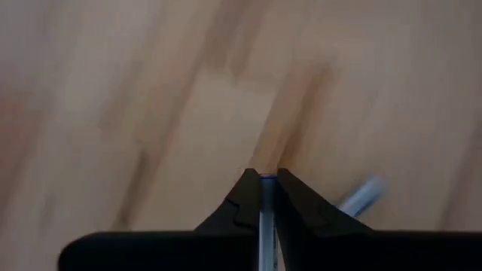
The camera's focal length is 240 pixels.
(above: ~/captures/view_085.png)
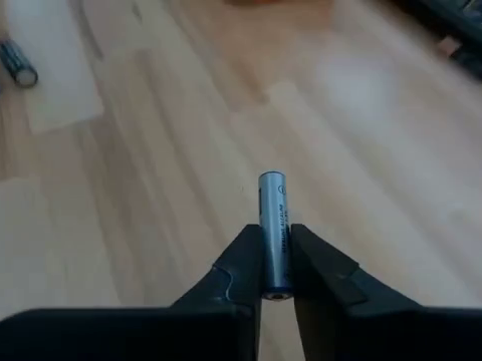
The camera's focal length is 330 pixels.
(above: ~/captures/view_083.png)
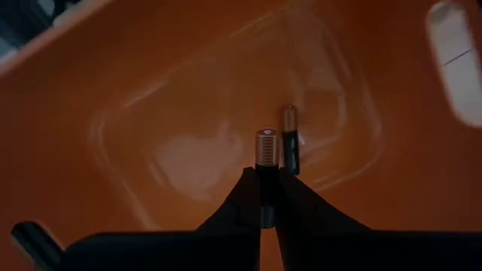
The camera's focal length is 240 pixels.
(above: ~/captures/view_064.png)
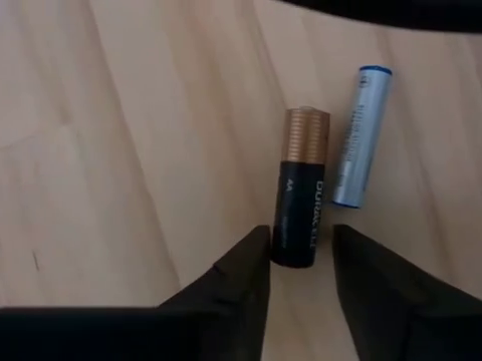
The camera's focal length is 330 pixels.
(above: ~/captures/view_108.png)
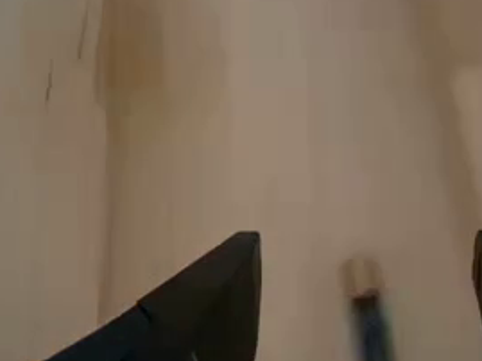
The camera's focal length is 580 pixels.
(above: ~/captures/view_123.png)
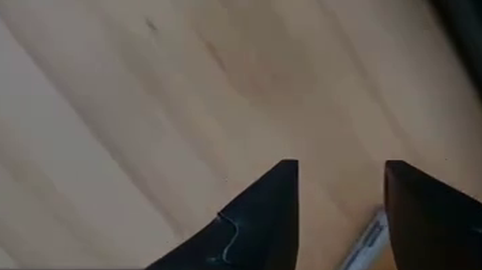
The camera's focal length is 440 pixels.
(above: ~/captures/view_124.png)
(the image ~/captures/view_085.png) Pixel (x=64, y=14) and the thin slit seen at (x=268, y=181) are 13.9 centimeters apart.
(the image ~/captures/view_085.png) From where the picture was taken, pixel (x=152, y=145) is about 12.3 centimeters away.
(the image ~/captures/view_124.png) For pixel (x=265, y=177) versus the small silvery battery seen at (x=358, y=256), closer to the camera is pixel (x=265, y=177).
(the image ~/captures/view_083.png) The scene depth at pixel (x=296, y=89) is 21.5 centimeters.
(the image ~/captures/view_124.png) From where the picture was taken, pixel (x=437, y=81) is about 16.8 centimeters away.
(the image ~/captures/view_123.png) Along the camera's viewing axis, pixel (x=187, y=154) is 21.1 centimeters out.
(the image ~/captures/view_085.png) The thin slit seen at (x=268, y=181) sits 10.1 centimeters from the camera.
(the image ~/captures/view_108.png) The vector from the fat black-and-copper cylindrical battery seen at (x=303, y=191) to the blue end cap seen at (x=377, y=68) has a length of 3.8 centimeters.
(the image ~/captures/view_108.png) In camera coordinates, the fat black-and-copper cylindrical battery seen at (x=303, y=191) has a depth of 8.4 centimeters.
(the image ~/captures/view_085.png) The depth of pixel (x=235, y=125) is 12.0 centimeters.
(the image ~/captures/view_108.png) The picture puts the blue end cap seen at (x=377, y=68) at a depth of 8.2 centimeters.
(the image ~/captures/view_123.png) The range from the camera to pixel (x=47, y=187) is 20.3 centimeters.
